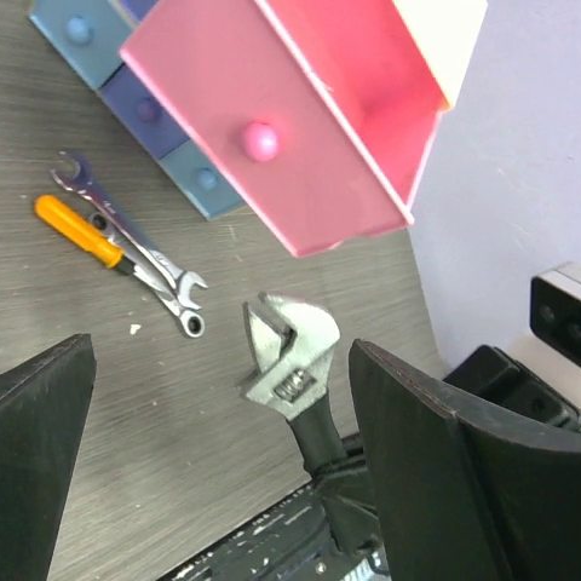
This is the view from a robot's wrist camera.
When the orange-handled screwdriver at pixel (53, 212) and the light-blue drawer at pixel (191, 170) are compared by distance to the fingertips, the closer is the orange-handled screwdriver.
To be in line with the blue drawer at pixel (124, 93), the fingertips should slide 8.6 cm left.
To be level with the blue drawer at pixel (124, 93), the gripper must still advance 29.8 cm.
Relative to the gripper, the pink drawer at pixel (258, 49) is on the right.
